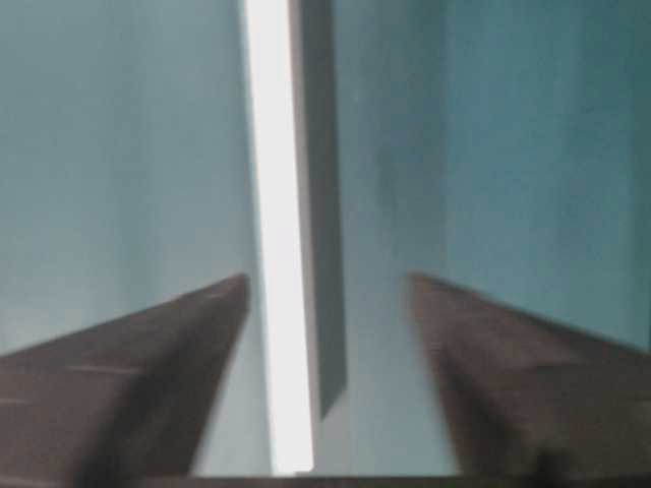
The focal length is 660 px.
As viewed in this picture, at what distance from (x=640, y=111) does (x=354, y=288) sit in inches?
5.75

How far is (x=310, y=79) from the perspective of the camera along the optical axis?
0.947ft

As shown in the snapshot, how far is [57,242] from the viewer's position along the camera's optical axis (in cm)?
31.6

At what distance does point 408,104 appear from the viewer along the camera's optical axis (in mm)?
288

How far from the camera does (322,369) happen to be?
32.4 centimetres

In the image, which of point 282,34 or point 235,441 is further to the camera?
point 235,441

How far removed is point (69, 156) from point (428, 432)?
0.217 m

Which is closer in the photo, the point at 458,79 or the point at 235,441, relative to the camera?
the point at 458,79

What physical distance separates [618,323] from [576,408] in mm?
250

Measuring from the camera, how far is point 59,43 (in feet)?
0.956

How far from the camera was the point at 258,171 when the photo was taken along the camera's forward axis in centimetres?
30.1

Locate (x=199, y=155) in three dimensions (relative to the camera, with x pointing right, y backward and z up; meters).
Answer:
(-0.055, -0.301, 0.045)

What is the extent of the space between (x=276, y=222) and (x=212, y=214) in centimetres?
3.0

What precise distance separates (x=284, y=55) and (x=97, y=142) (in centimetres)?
9.5

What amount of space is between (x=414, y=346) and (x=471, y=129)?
10.4cm

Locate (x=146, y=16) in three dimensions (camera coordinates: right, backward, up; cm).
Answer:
(-7.5, -28.6, 10.3)

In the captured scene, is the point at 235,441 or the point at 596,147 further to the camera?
the point at 235,441

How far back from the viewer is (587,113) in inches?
11.17

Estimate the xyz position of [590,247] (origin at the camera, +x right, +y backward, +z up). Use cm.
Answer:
(12.1, -29.8, 0.3)

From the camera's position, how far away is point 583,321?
307 millimetres

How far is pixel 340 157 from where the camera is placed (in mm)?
296
